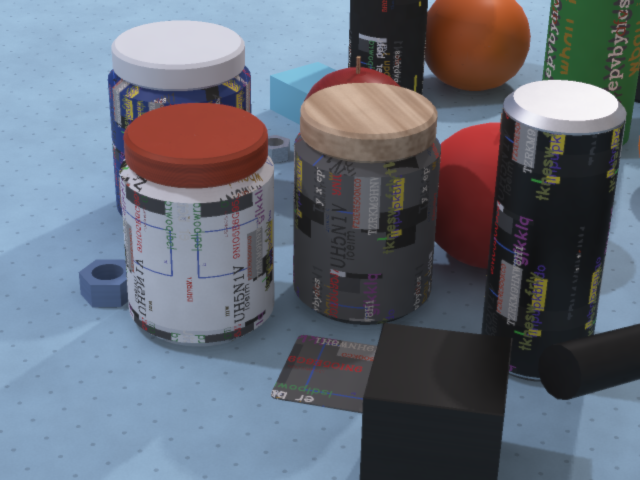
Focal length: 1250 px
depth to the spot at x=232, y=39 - 0.688 m
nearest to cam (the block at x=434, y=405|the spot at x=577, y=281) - The block at x=434, y=405
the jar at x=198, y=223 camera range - 0.571 m
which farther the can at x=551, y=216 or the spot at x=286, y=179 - The spot at x=286, y=179
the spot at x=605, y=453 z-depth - 0.545 m
